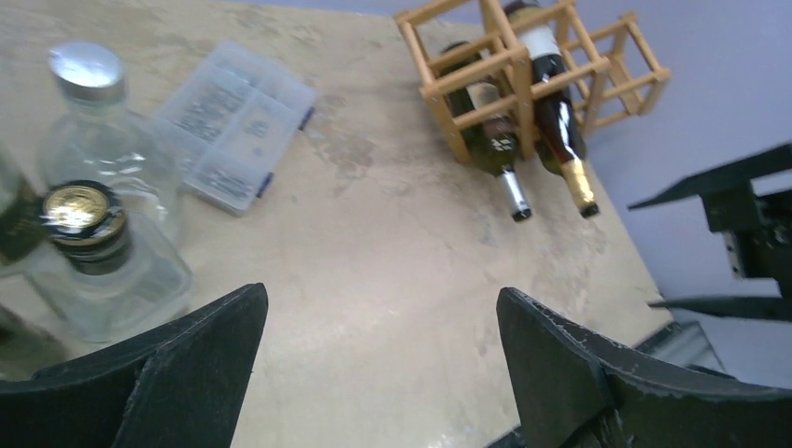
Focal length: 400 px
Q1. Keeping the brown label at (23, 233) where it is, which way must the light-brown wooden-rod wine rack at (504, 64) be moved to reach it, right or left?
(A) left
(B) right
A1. A

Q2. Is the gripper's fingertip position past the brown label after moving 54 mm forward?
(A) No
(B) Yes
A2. A

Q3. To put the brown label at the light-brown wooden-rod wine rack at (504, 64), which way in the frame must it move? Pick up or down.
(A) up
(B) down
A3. A

